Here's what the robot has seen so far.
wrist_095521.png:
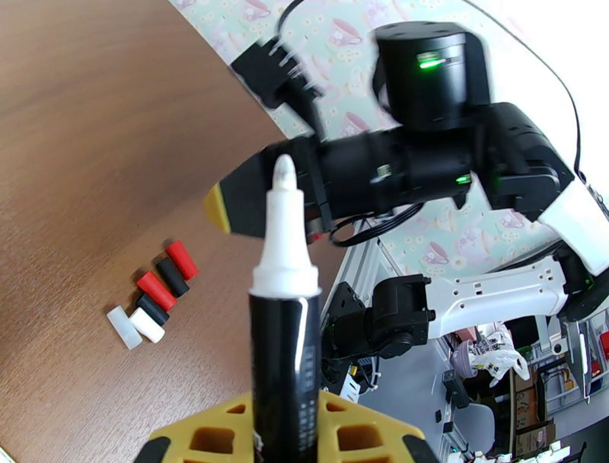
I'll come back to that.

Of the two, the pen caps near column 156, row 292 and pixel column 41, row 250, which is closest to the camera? pixel column 41, row 250
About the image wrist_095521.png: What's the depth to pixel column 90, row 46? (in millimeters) around 303 millimeters
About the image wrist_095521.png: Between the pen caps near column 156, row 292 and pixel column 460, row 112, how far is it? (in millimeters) around 272 millimeters
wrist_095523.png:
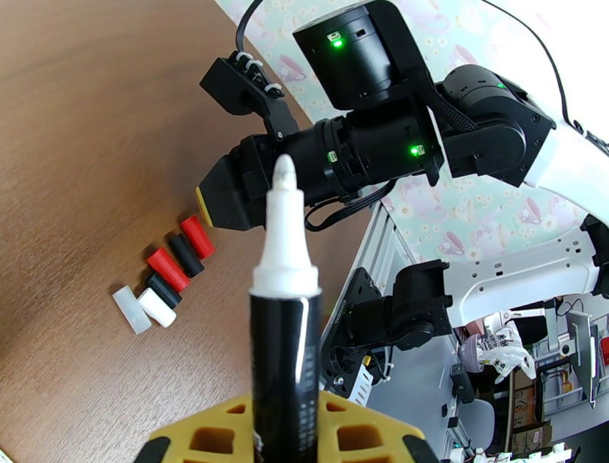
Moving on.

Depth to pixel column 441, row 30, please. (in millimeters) around 420 millimeters
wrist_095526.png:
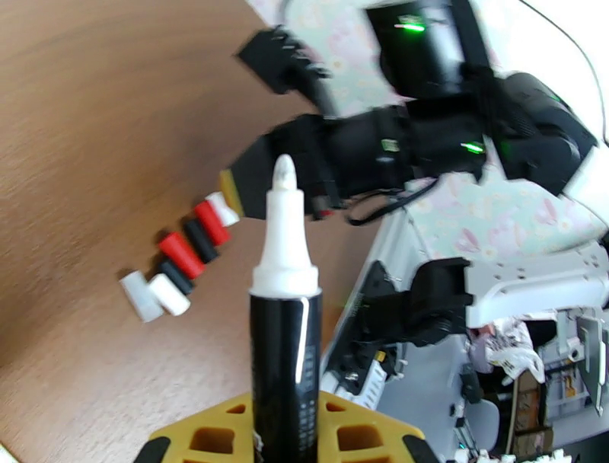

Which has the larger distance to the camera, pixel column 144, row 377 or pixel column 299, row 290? pixel column 144, row 377
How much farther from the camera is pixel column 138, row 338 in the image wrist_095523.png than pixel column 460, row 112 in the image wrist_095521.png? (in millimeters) 64 millimeters
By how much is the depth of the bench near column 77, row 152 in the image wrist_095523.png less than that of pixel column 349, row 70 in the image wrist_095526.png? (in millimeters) 310 millimeters
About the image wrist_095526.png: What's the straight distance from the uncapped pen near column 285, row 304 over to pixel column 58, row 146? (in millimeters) around 239 millimeters
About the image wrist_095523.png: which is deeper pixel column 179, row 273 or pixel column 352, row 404 pixel column 179, row 273
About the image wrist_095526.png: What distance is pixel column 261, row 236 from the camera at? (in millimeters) around 320 millimeters
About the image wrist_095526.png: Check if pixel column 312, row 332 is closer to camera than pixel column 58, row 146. yes
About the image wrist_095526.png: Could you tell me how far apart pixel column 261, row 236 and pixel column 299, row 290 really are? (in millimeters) around 266 millimeters
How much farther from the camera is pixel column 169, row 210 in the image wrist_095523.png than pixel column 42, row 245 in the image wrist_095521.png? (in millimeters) 73 millimeters
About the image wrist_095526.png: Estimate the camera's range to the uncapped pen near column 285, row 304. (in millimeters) around 54 millimeters
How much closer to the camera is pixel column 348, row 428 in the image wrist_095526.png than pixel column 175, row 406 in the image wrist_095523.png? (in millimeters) 150 millimeters
